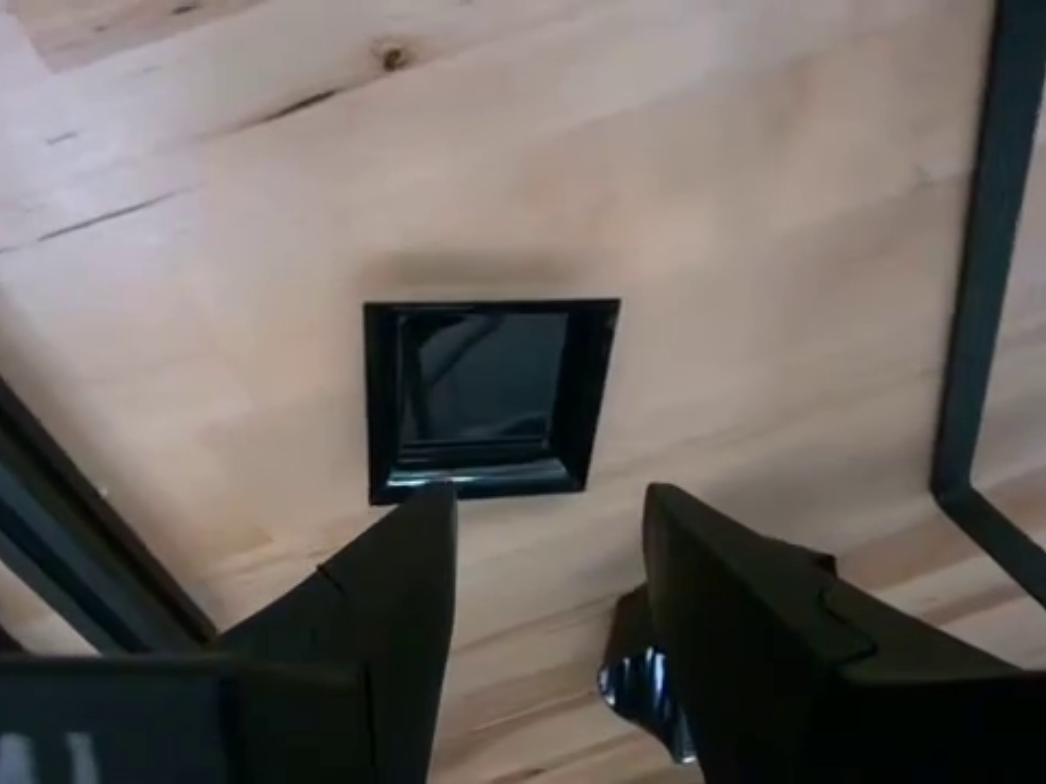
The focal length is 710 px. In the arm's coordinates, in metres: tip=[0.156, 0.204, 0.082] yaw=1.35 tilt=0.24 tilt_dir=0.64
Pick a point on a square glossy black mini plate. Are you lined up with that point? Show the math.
Square glossy black mini plate: pixel (482, 369)
Going straight down, the gripper lands at: (480, 317)
Error right in the picture ≈ 0.002 m
Error up in the picture ≈ -0.017 m
Picture right, in the arm's axes = (cos(yaw), sin(yaw)) = (cos(1.35), sin(1.35)) = (0.219, 0.976)
Picture up, in the arm's axes = (-sin(yaw), cos(yaw)) = (-0.976, 0.219)
Move = error right × picture right + error up × picture up = 0.002 × (0.219, 0.976) + (-0.017) × (-0.976, 0.219) = (0.017, -0.002) m
Target = tip + move = (0.156, 0.204) + (0.017, -0.002) = (0.173, 0.202) m
Length of the move = √(0.017² + (-0.002)²) = 0.017 m
Lined up (within 0.02 m)? 0.017 < 0.02, so yes
